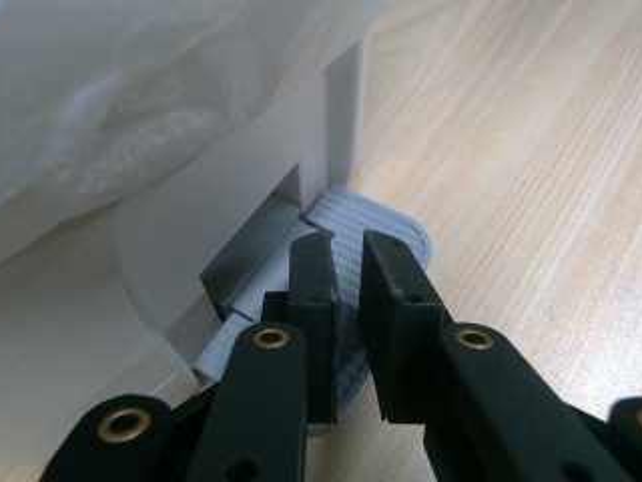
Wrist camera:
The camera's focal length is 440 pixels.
[INFO] the point at (313, 139) range from camera: 4.0 inches.
[INFO] depth reading for the point at (332, 79): 4.3 inches.
[INFO] camera range gap the point at (548, 125) over the point at (560, 310): 1.8 inches.
[INFO] the point at (372, 324) depth value: 3.4 inches.
[INFO] distance camera to the point at (616, 304): 4.8 inches.
[INFO] Euclidean the point at (560, 310)–the point at (313, 139): 3.2 inches.
